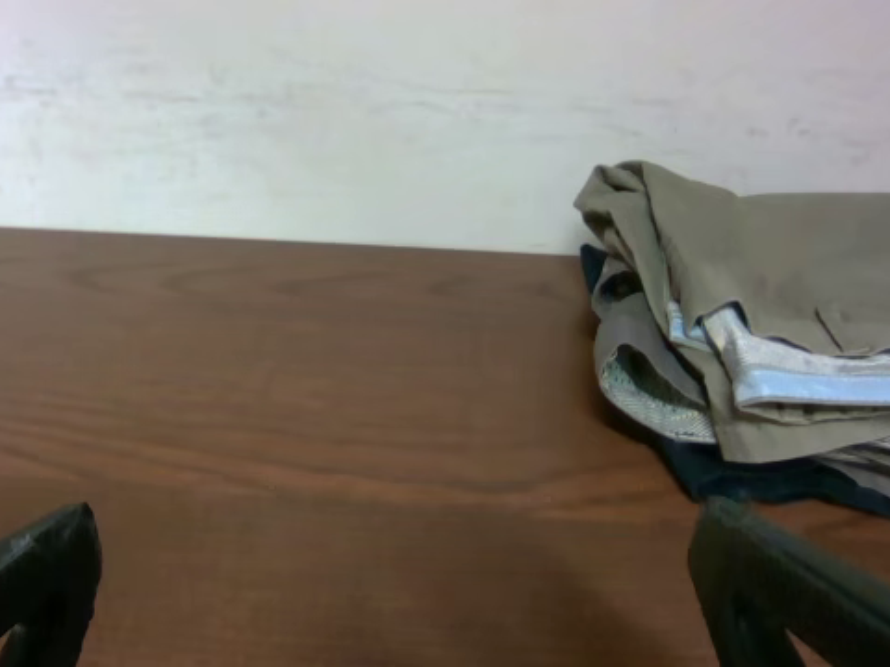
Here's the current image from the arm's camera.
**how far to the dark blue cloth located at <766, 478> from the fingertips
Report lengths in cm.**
31.5 cm from the fingertips.

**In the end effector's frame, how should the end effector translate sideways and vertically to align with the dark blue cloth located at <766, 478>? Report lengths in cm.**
Move 20.6 cm right and 13.9 cm down.

